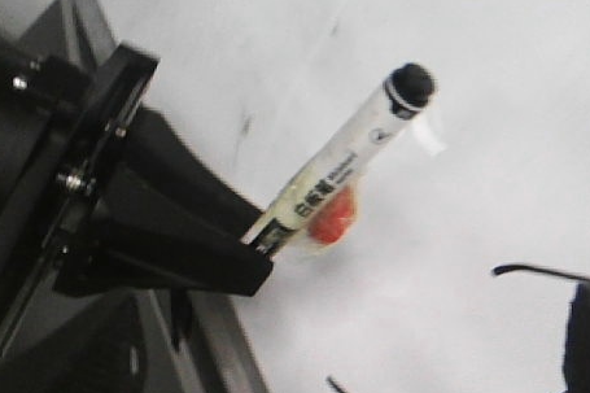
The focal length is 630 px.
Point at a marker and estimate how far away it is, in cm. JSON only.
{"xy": [405, 91], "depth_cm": 18.8}
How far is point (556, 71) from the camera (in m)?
0.276
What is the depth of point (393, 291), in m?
0.289
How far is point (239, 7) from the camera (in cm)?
40.2
